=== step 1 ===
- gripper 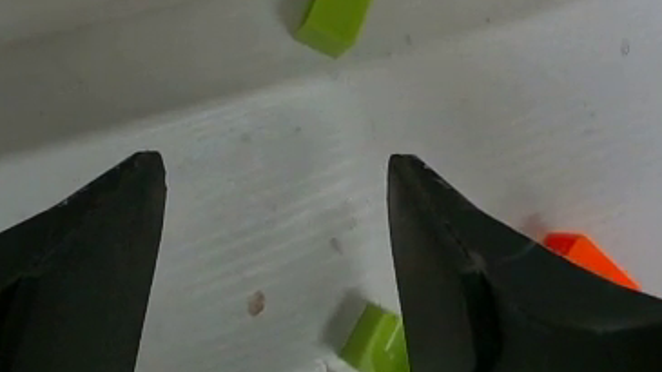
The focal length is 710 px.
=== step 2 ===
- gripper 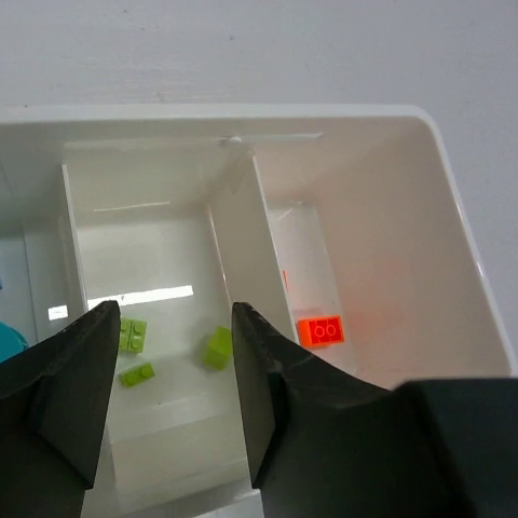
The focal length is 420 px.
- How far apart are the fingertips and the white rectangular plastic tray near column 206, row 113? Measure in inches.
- The distance separating the white rectangular plastic tray near column 206, row 113 from the fingertips is 3.1 in.
